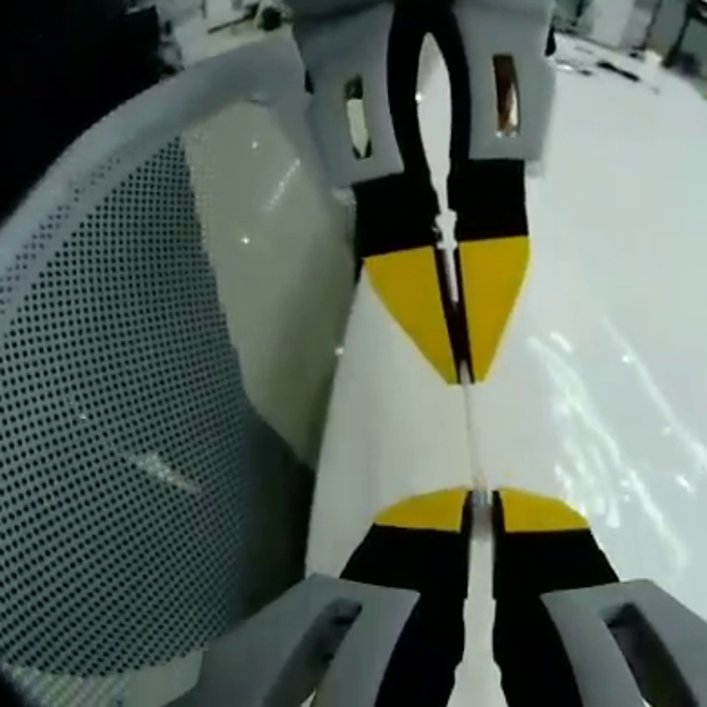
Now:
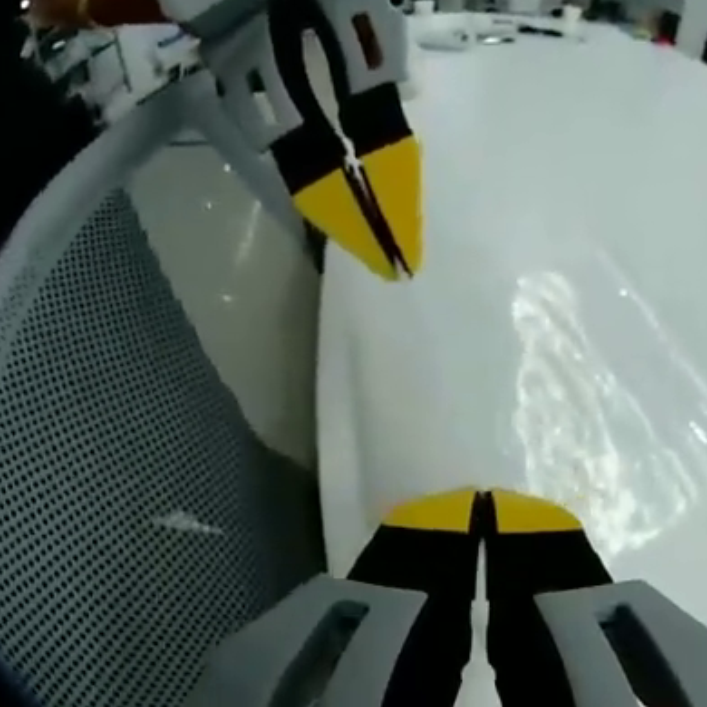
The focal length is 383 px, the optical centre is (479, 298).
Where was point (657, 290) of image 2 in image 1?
[667, 363]
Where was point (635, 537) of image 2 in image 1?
hidden
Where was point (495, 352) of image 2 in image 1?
[504, 398]
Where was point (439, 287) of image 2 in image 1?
hidden
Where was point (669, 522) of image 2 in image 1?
hidden
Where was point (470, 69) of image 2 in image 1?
hidden
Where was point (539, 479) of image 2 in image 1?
hidden
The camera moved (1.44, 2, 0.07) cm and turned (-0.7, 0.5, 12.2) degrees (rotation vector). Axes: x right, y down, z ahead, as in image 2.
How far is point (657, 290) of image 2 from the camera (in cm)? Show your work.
Same point in image 1: (667, 363)
Lens distortion: too large to triangulate
Depth by eye ≈ 25.3 cm
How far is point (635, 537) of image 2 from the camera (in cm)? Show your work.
Same point in image 1: hidden, so can't triangulate
Depth by eye ≈ 14.5 cm
